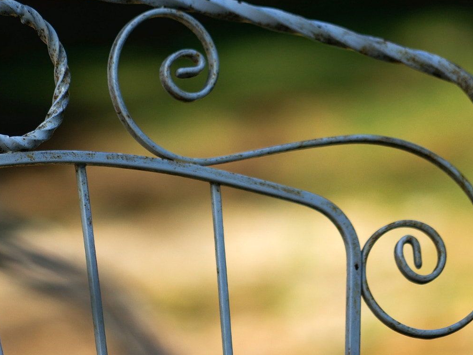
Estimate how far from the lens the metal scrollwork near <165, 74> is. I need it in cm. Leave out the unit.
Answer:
48.9
